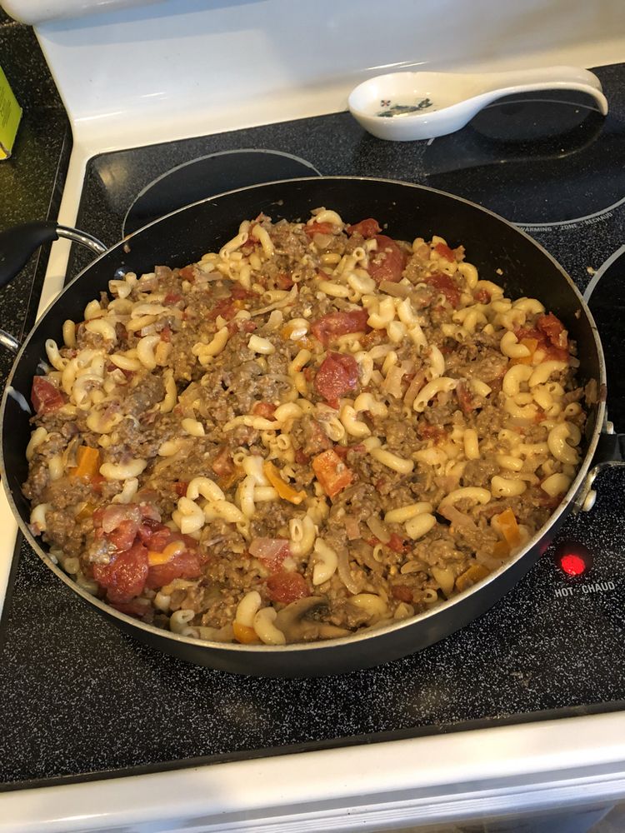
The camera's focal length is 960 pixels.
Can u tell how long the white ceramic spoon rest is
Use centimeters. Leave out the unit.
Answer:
19.4
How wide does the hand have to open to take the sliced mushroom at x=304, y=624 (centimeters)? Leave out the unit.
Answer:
2.5
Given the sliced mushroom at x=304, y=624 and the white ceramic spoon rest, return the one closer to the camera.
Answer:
sliced mushroom
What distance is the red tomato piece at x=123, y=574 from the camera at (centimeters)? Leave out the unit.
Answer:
55.3
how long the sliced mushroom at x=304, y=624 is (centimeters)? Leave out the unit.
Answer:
4.1
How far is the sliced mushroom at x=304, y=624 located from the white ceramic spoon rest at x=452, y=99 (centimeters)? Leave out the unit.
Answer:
44.5
